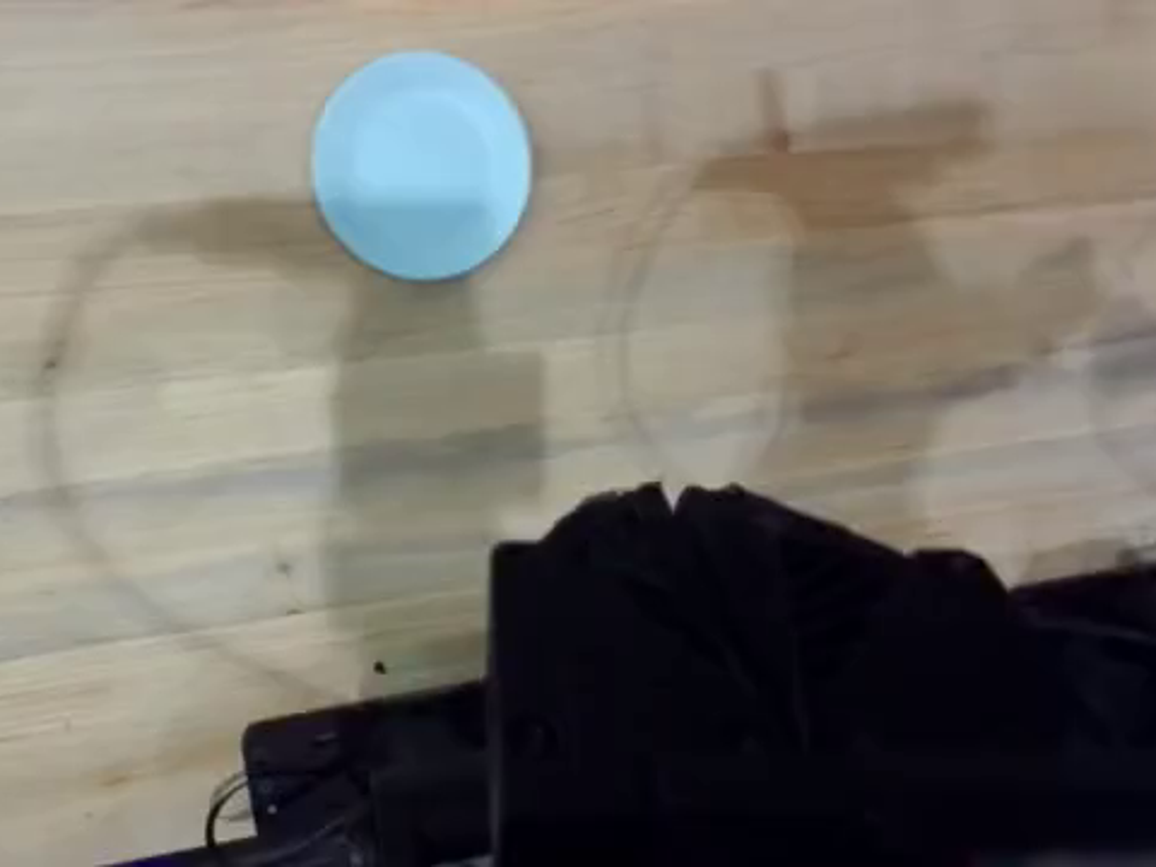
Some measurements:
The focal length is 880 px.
To fit around the blue plate, the fingers should spread 0.116 metres.
